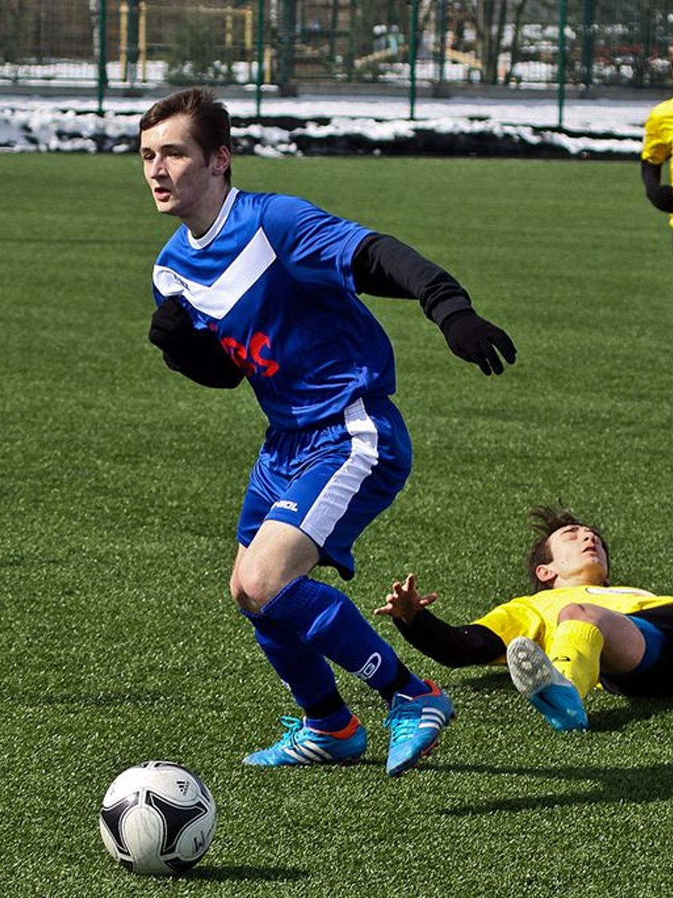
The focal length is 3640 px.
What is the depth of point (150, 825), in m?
7.926
